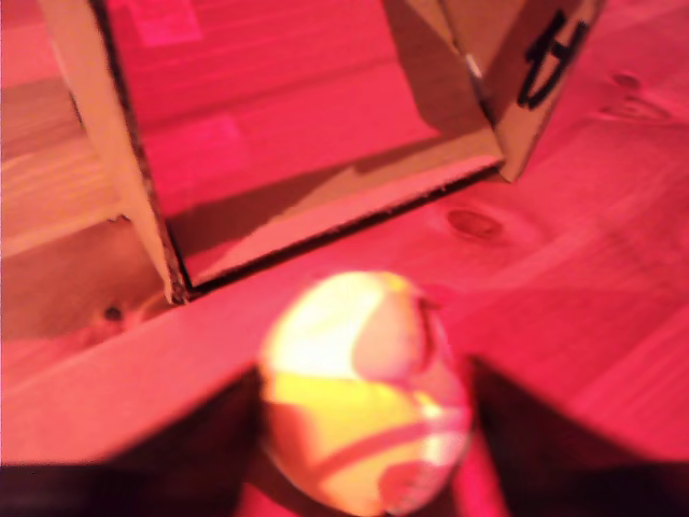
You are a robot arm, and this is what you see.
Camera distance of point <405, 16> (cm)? 19.2
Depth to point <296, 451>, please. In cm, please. 10.8
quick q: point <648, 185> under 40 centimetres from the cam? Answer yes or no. Yes.
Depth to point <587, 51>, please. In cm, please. 28.1
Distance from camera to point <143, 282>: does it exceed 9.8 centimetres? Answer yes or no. Yes.
